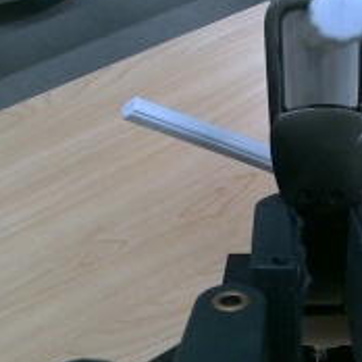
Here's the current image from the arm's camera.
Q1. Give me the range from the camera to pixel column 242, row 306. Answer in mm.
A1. Roughly 70 millimeters from the viewpoint.

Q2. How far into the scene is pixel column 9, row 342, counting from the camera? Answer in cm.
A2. Pixel column 9, row 342 sits about 28.1 centimeters away.

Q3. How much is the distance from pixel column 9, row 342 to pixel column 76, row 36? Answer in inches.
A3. 58.6 inches or so.

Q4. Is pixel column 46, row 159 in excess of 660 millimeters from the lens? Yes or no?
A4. No.

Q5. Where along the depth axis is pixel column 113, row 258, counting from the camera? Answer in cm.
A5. The camera is 29.9 centimeters from pixel column 113, row 258.

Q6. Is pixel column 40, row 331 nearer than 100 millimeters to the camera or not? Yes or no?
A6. No.

